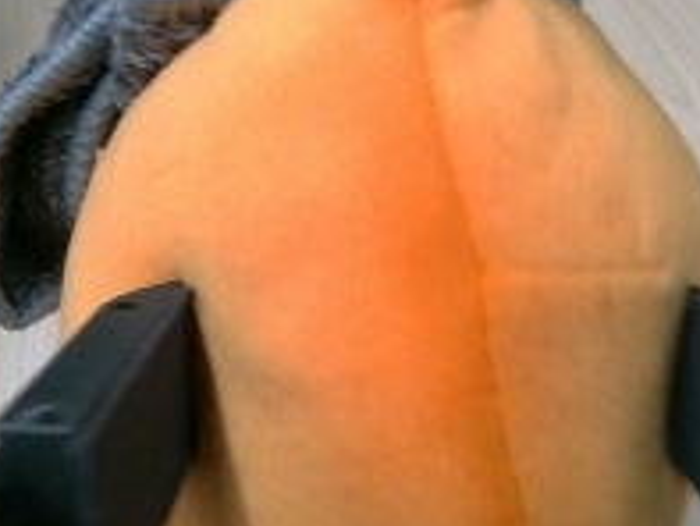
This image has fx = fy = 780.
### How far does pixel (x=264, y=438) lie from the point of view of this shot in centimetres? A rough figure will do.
8 centimetres

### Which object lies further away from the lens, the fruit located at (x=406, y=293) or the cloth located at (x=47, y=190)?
The cloth

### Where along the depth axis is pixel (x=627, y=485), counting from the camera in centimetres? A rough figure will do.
9 centimetres

